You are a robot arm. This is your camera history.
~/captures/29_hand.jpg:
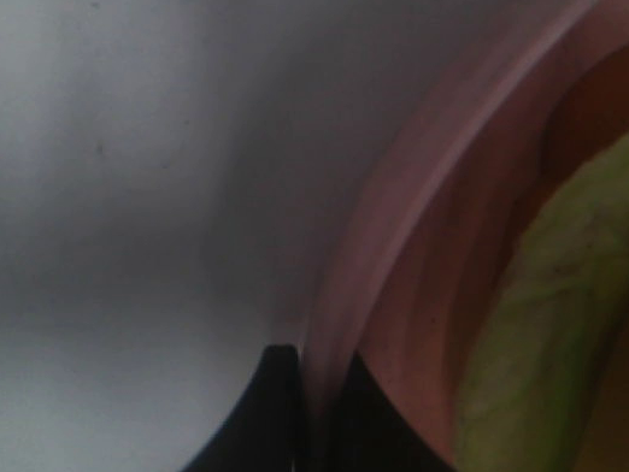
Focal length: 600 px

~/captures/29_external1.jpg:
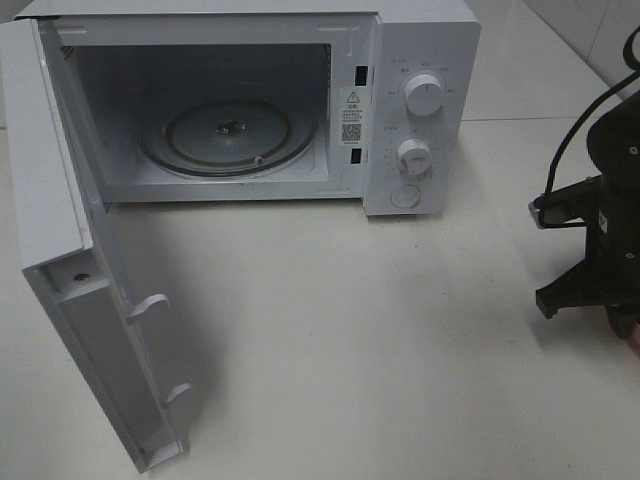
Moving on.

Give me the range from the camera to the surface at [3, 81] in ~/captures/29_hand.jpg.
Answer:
Around 10.3 centimeters.
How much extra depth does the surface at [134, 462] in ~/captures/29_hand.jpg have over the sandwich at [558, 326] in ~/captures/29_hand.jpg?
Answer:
Around 2.7 centimeters.
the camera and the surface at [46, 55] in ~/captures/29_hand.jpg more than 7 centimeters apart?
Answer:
Yes.
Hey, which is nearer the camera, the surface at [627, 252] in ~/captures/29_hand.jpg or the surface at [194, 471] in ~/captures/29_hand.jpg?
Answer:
The surface at [194, 471] in ~/captures/29_hand.jpg.
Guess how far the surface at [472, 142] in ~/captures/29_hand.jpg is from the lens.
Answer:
Around 12.0 centimeters.
